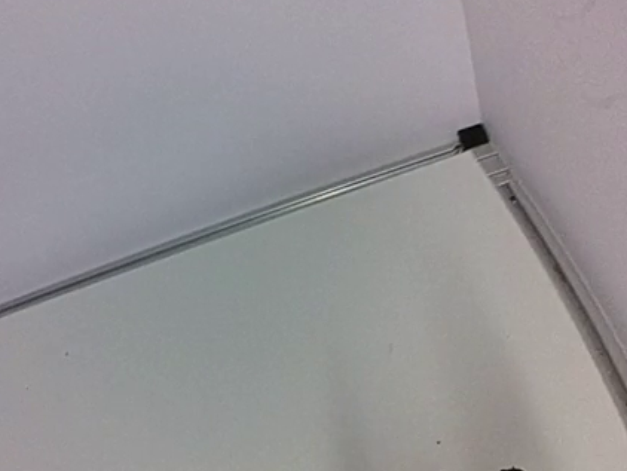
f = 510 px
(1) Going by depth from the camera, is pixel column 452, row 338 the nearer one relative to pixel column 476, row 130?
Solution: Yes.
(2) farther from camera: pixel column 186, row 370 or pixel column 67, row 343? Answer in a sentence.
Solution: Between pixel column 67, row 343 and pixel column 186, row 370, the one that lies farther from the camera is pixel column 67, row 343.
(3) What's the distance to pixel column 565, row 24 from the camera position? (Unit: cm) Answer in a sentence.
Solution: The estimated depth of pixel column 565, row 24 from the camera is 29.2 cm.
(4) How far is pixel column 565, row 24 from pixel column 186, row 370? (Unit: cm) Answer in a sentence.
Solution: Pixel column 565, row 24 and pixel column 186, row 370 sit about 39.7 cm from each other.
